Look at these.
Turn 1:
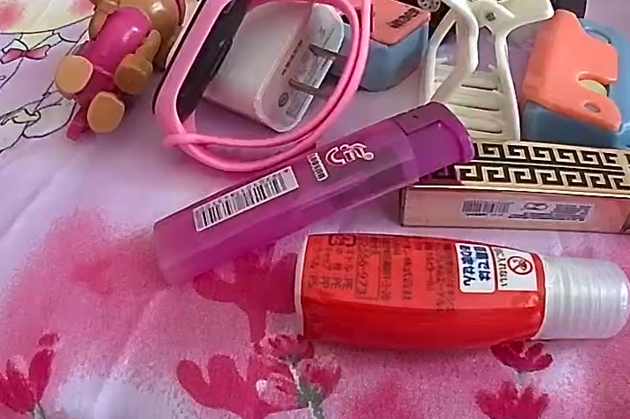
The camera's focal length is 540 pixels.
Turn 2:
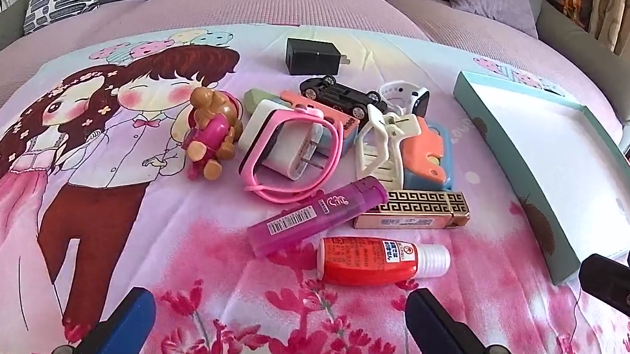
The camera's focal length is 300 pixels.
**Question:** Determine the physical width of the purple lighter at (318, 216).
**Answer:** About 2.0 centimetres.

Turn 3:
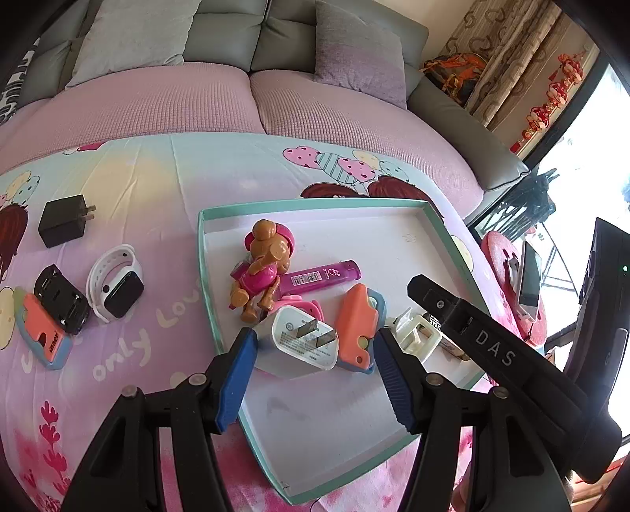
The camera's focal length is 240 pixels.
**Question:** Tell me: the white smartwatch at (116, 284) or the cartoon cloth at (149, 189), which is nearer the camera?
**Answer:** The white smartwatch.

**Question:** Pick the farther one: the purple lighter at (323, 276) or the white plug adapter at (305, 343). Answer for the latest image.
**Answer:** The purple lighter.

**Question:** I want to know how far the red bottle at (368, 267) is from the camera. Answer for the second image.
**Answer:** About 14.0 centimetres.

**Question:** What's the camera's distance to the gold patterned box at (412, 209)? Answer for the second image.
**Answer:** About 16.6 centimetres.

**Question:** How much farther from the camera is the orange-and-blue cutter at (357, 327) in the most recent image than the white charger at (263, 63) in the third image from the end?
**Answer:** 3.8 centimetres.

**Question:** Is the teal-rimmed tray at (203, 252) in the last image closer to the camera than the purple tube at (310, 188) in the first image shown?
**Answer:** No.

